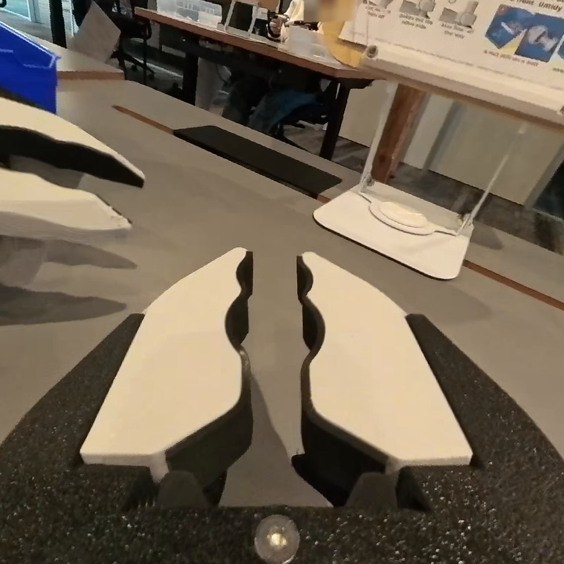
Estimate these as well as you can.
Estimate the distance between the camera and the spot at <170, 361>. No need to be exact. roughly 8 centimeters
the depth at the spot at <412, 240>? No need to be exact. roughly 43 centimeters
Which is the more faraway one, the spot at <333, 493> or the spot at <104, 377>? the spot at <333, 493>
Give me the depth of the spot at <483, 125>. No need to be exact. roughly 328 centimeters
